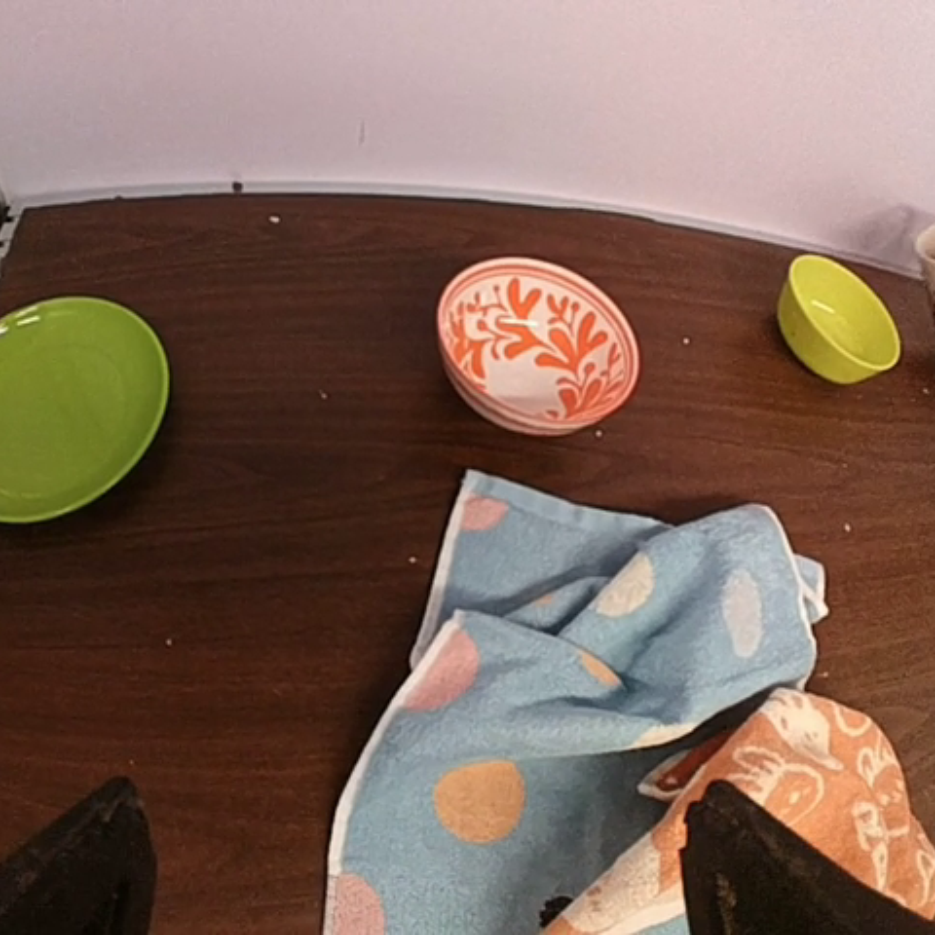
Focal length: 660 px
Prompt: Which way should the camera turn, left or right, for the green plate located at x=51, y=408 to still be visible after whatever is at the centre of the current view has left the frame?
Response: Left

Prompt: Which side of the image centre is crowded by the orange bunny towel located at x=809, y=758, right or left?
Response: Right

